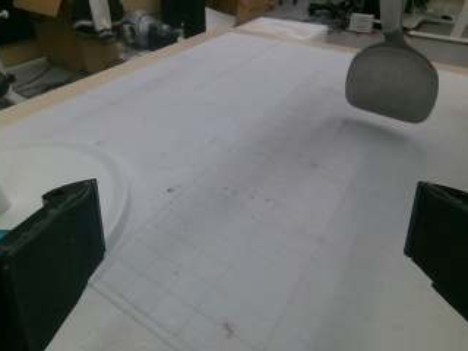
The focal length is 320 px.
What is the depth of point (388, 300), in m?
0.203
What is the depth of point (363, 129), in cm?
37.8
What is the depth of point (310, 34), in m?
2.279
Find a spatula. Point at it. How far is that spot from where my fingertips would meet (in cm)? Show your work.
Where the fingertips would meet: at (251, 193), depth ≈ 11.2 cm
Spatula: at (391, 84), depth ≈ 32.6 cm
Ahead = object depth - fingertip depth = 32.6 - 11.2 = 21.4 cm
Right of the fingertips ≈ 16.6 cm
Down from the fingertips ≈ -10.0 cm
Total distance = √(ahead² + right² + down²) = √(21.4² + 16.6² + (-10.0)²) = 28.9 cm
